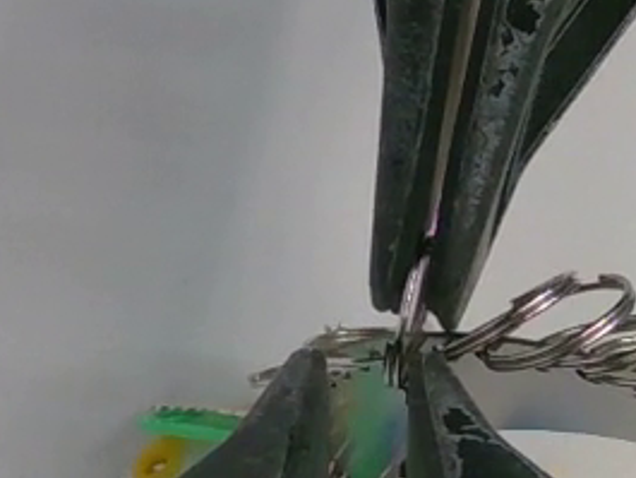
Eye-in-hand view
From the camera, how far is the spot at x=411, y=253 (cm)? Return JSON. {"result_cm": 14.2}
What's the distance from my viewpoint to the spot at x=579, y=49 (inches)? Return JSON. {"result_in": 6.3}
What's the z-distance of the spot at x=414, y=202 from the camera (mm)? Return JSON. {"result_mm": 138}
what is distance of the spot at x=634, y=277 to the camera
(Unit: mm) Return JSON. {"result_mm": 271}
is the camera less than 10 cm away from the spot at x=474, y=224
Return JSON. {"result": false}
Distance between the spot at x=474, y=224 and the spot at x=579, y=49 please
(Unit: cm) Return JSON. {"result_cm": 4.1}
